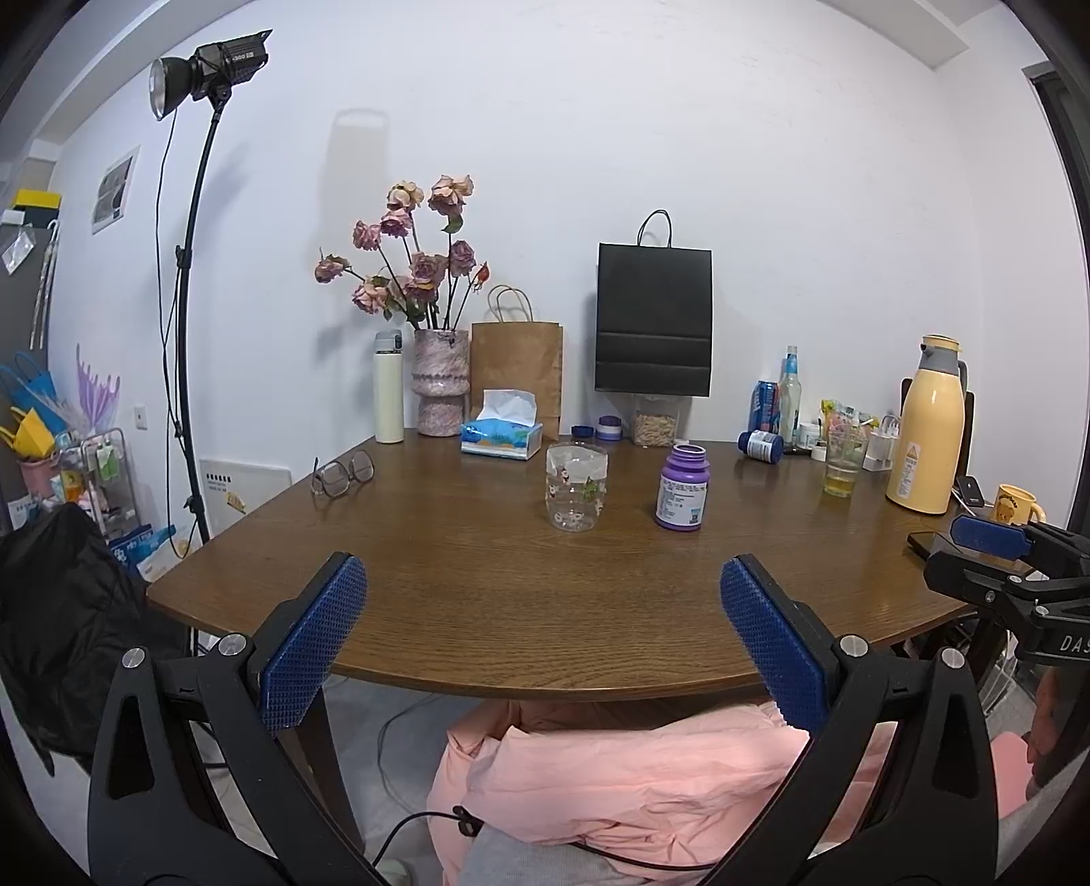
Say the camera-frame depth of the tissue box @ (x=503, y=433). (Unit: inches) 30.1
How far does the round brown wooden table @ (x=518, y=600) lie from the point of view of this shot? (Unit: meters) 0.342
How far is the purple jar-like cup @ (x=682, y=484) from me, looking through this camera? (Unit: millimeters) 473
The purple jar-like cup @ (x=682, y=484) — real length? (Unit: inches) 4.1
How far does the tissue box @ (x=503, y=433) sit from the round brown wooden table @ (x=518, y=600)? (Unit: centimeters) 44.9
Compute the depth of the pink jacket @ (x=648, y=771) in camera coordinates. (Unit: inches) 8.1
